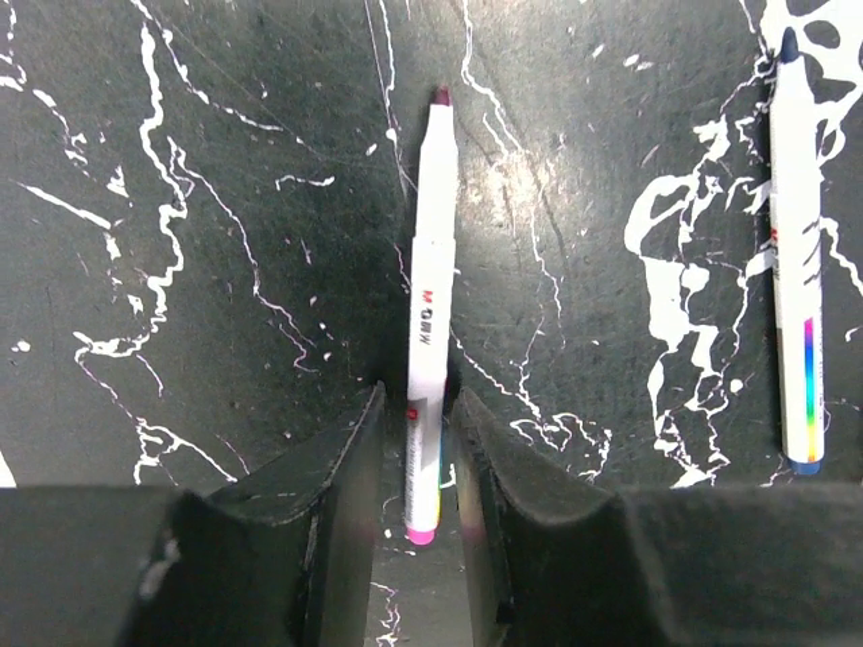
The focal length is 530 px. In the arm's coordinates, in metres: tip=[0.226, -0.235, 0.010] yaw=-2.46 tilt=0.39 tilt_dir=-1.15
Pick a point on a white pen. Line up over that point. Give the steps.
White pen: at (433, 259)
Where the gripper would land: (415, 394)
Error right in the image ≈ 0.004 m
Error up in the image ≈ 0.042 m
Image right, in the arm's axes = (cos(yaw), sin(yaw)) = (cos(-2.46), sin(-2.46)) = (-0.777, -0.630)
Image up, in the arm's axes = (-sin(yaw), cos(yaw)) = (0.630, -0.777)
Move = error right × image right + error up × image up = 0.004 × (-0.777, -0.630) + 0.042 × (0.630, -0.777) = (0.023, -0.035) m
New position = tip + move = (0.226, -0.235) + (0.023, -0.035) = (0.249, -0.270) m
Length of the move = √(0.023² + (-0.035)²) = 0.042 m
Already lined up (within 0.02 m)? 0.042 ≥ 0.02, so no
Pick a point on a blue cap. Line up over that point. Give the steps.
Blue cap: at (801, 468)
Where the gripper would land: (415, 394)
Error right in the image ≈ 0.123 m
Error up in the image ≈ -0.032 m
Image right, in the arm's axes = (cos(yaw), sin(yaw)) = (cos(-2.46), sin(-2.46)) = (-0.777, -0.630)
Image up, in the arm's axes = (-sin(yaw), cos(yaw)) = (0.630, -0.777)
Move = error right × image right + error up × image up = 0.123 × (-0.777, -0.630) + (-0.032) × (0.630, -0.777) = (-0.116, -0.053) m
New position = tip + move = (0.226, -0.235) + (-0.116, -0.053) = (0.110, -0.288) m
Length of the move = √((-0.116)² + (-0.053)²) = 0.128 m
Already lined up (within 0.02 m)? 0.128 ≥ 0.02, so no
